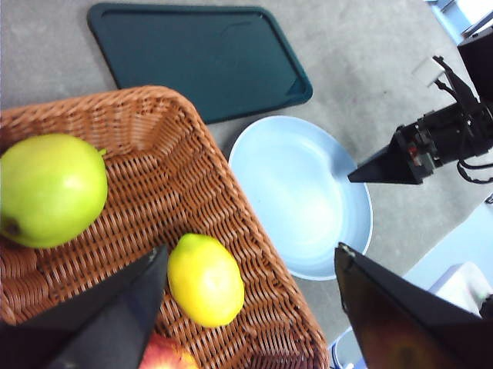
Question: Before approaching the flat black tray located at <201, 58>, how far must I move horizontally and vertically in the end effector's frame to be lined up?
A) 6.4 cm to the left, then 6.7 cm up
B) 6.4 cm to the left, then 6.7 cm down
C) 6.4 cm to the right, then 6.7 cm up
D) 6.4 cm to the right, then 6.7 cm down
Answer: A

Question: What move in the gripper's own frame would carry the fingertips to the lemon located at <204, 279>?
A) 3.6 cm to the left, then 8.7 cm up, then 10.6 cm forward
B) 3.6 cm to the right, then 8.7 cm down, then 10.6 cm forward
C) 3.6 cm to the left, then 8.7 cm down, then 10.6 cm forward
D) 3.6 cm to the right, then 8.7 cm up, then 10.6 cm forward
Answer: C

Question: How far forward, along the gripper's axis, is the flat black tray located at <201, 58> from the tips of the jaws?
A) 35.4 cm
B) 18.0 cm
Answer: A

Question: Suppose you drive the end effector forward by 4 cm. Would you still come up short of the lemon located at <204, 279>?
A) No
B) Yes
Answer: B

